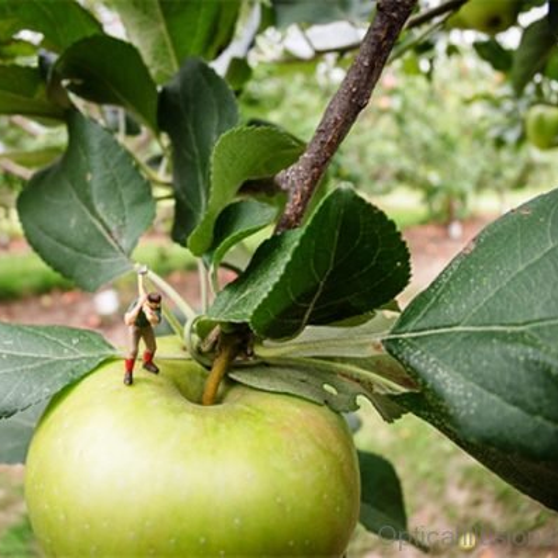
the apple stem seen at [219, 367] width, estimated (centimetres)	0.4
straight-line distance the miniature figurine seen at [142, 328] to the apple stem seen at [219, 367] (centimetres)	2.1
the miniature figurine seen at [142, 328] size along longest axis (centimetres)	2.5
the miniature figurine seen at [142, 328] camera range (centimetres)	26.0
